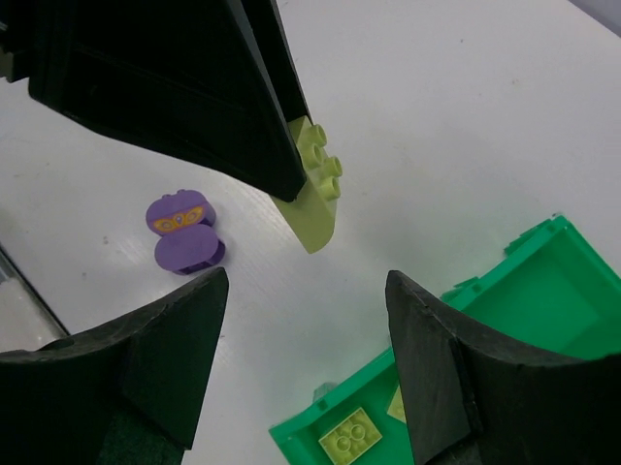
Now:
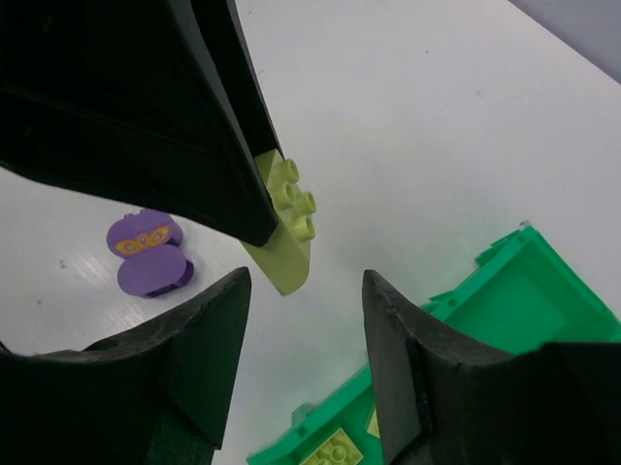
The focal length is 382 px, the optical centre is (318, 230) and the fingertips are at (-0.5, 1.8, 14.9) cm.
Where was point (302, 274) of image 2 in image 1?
[327, 232]
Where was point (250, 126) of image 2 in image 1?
[283, 92]
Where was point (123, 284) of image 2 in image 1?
[160, 260]
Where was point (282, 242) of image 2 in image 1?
[310, 200]
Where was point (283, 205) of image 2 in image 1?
[312, 165]
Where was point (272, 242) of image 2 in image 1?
[300, 199]
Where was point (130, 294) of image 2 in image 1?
[166, 269]
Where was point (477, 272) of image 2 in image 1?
[504, 261]
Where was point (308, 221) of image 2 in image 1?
[334, 182]
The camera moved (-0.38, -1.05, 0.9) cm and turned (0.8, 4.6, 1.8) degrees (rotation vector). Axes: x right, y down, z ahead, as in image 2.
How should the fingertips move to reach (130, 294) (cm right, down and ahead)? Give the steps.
In image 1: (166, 269)
Lens distortion: small
Corrected for the turn = (166, 269) rotated by (-0.8, -4.6, -1.8) degrees = (130, 281)
Disparity in y = 281 − 294 = -13 px
Pixels from centre = 281 − 230 = 51 px
Depth = (focal length × move down − pixels from centre × move ahead) / disparity = (382 × (-1.05) − 51 × 0.9) / (-13) = (-401.1 − 45.9) / (-13) = -447 / (-13) = 34.4 cm
Right of the camera ≈ -17.1 cm
Down from the camera ≈ 5.8 cm
Offset = (right, down, depth) − fingertips = (-17.1, 5.8, 34.4) − (-0.5, 1.8, 14.9) = (-16.6, 4.0, 19.5) cm
Is that point where the fingertips would close? no
